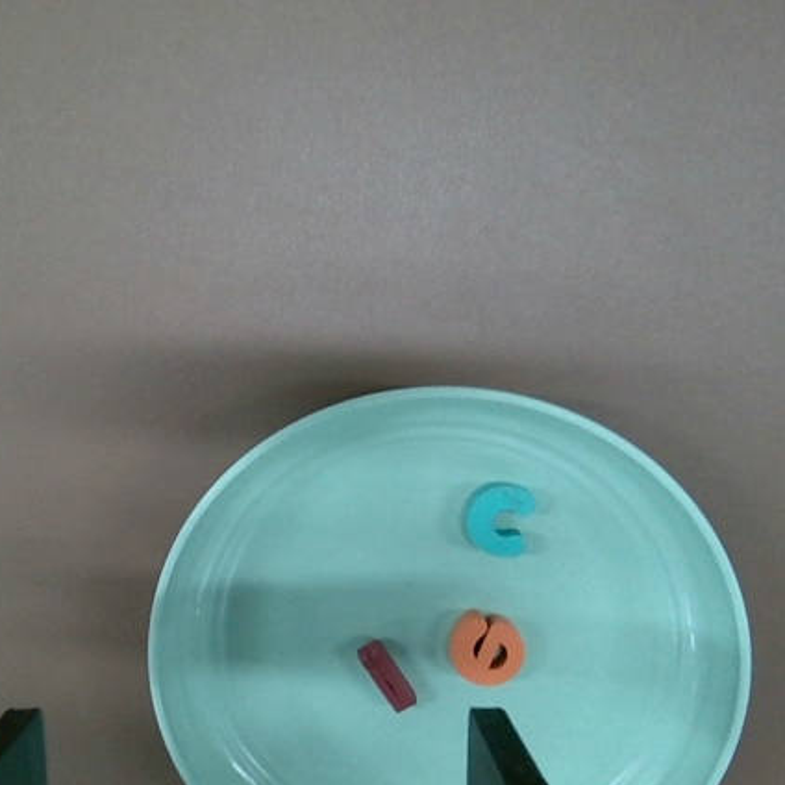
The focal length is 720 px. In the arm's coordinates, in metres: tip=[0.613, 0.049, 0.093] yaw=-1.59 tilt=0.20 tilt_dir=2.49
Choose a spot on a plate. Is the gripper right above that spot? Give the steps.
Plate: pixel (261, 556)
Going straight down, the gripper lands at: (306, 562)
Error right in the image ≈ -0.015 m
Error up in the image ≈ 0.003 m
Image right, in the arm's axes = (cos(yaw), sin(yaw)) = (cos(-1.59), sin(-1.59)) = (-0.019, -1.000)
Image up, in the arm's axes = (-sin(yaw), cos(yaw)) = (1.000, -0.019)
Move = error right × image right + error up × image up = -0.015 × (-0.019, -1.000) + 0.003 × (1.000, -0.019) = (0.003, 0.015) m
Goal = tip + move = (0.613, 0.049) + (0.003, 0.015) = (0.616, 0.064) m
Distance to move = √(0.003² + 0.015²) = 0.015 m
Lined up (within 0.02 m)? 0.015 < 0.02, so yes
